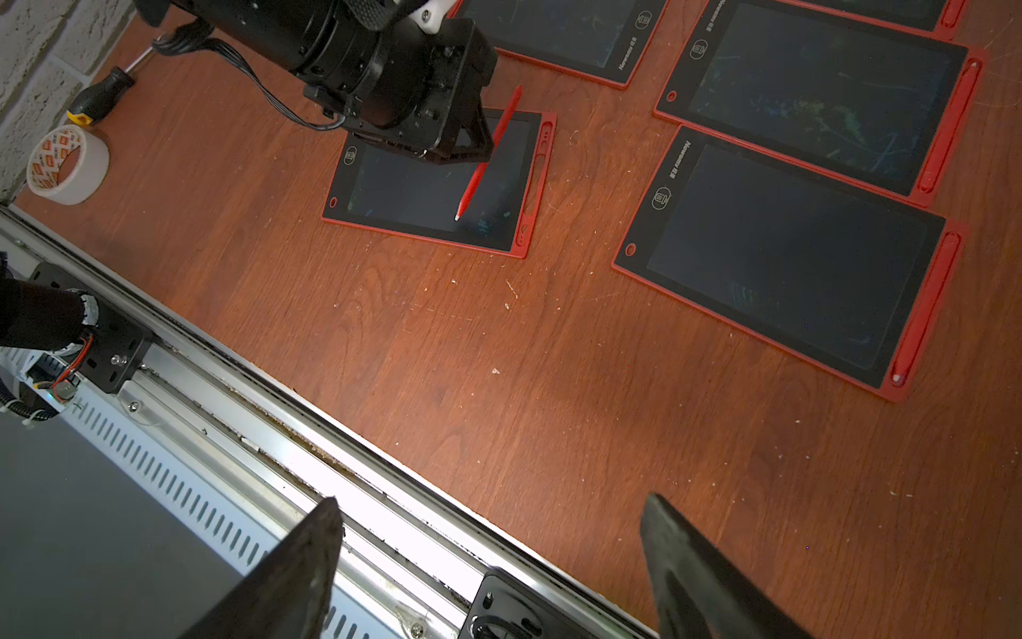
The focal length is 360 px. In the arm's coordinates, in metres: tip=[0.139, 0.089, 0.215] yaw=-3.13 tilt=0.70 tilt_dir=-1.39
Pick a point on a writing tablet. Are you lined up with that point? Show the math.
Writing tablet: at (392, 194)
Spot straight below the gripper: (535, 441)
Error right in the picture ≈ -0.138 m
Error up in the picture ≈ 0.218 m
Picture right, in the arm's axes = (cos(yaw), sin(yaw)) = (cos(-3.13), sin(-3.13)) = (-1.000, -0.012)
Picture up, in the arm's axes = (-sin(yaw), cos(yaw)) = (0.012, -1.000)
Move = error right * picture right + error up * picture up = -0.138 * (-1.000, -0.012) + 0.218 * (0.012, -1.000) = (0.141, -0.216) m
New position = tip + move = (0.139, 0.089) + (0.141, -0.216) = (0.280, -0.127) m
Distance to move = sqrt(0.141^2 + (-0.216)^2) = 0.258 m
Lined up (within 0.02 m)? 0.258 >= 0.02, so no
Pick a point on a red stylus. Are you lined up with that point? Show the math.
Red stylus: at (516, 96)
Spot straight below the gripper: (535, 441)
Error right in the picture ≈ -0.012 m
Error up in the picture ≈ 0.302 m
Picture right, in the arm's axes = (cos(yaw), sin(yaw)) = (cos(-3.13), sin(-3.13)) = (-1.000, -0.012)
Picture up, in the arm's axes = (-sin(yaw), cos(yaw)) = (0.012, -1.000)
Move = error right * picture right + error up * picture up = -0.012 * (-1.000, -0.012) + 0.302 * (0.012, -1.000) = (0.016, -0.302) m
New position = tip + move = (0.139, 0.089) + (0.016, -0.302) = (0.155, -0.213) m
Distance to move = sqrt(0.016^2 + (-0.302)^2) = 0.302 m
Lined up (within 0.02 m)? 0.302 >= 0.02, so no
